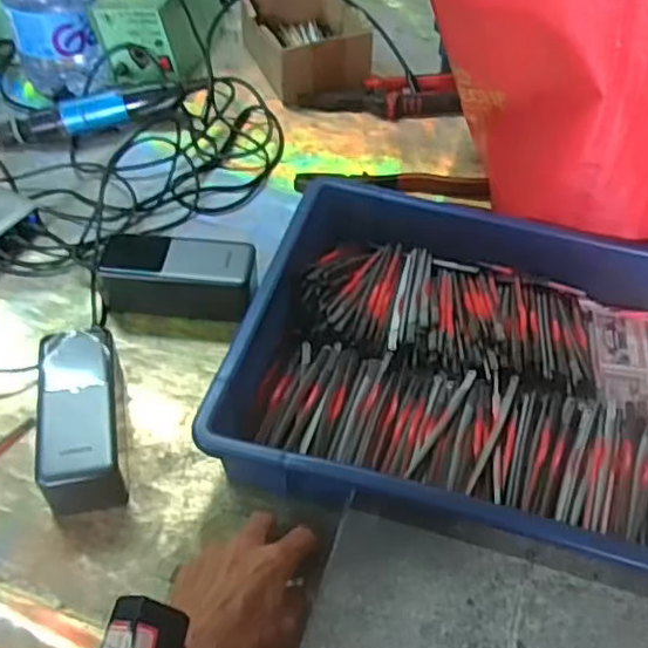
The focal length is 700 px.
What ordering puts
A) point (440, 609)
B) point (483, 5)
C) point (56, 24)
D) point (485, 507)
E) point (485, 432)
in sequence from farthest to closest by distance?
point (56, 24)
point (483, 5)
point (485, 432)
point (485, 507)
point (440, 609)

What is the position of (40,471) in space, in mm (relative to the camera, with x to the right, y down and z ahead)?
(-186, 97, 461)

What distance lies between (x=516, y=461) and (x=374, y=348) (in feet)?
0.454

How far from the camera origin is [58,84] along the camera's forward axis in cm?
82.1

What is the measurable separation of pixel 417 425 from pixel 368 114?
1.395 feet

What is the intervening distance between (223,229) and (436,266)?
0.214m

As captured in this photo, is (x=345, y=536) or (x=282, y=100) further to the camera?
(x=282, y=100)

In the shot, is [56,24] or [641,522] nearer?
[641,522]

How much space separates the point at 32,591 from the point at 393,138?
0.566 metres

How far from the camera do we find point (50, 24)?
757 millimetres

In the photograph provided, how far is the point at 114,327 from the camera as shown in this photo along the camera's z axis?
610 mm

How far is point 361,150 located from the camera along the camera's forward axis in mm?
761

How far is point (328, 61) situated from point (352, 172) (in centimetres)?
14.6

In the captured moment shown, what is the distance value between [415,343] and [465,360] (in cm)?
4.2

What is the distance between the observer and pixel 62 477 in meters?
0.467

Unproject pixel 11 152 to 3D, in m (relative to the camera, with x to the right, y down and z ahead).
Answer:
(-0.334, -0.182, 0.752)

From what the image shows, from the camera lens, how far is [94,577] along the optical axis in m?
0.469

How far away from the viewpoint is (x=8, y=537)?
1.574ft

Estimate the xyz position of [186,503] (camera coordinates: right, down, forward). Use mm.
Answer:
(-99, 129, 505)

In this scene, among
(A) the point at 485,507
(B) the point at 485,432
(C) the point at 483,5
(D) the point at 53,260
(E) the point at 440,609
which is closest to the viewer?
(E) the point at 440,609

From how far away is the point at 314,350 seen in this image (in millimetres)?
550

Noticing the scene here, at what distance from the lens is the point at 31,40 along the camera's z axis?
30.36 inches
